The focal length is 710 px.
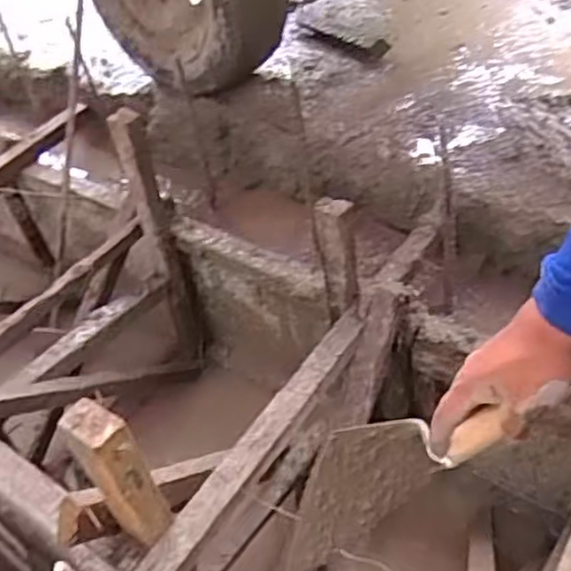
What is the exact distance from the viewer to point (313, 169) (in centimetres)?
147.6

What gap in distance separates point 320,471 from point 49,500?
0.55m

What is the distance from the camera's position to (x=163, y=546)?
3.139ft

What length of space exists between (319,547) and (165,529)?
27.2cm

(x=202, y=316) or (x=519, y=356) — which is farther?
(x=202, y=316)

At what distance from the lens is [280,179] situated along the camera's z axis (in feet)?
4.94

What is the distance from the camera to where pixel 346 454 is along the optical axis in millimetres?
691

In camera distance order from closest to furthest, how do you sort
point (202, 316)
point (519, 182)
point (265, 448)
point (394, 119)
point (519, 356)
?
point (519, 356) < point (265, 448) < point (519, 182) < point (394, 119) < point (202, 316)

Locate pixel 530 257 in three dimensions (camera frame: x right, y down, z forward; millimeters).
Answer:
(450, -51, 1293)

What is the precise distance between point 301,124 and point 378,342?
23.19 inches

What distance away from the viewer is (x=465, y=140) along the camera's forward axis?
4.651 ft

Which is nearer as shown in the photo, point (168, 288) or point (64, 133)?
point (168, 288)

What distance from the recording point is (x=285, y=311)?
1.44m

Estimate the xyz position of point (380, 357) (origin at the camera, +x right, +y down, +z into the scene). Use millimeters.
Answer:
(154, 116, 1149)

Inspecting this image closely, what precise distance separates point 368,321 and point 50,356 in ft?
2.04

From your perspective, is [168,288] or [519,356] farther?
[168,288]

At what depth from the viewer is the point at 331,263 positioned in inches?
45.08

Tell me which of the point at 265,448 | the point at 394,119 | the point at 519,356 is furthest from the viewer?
the point at 394,119

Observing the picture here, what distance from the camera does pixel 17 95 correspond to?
201.6cm

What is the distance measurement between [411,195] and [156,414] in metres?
0.75

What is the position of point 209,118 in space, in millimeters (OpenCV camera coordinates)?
(-175, -384, 1611)

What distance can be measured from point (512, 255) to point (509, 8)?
0.78 meters

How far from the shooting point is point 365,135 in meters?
1.47
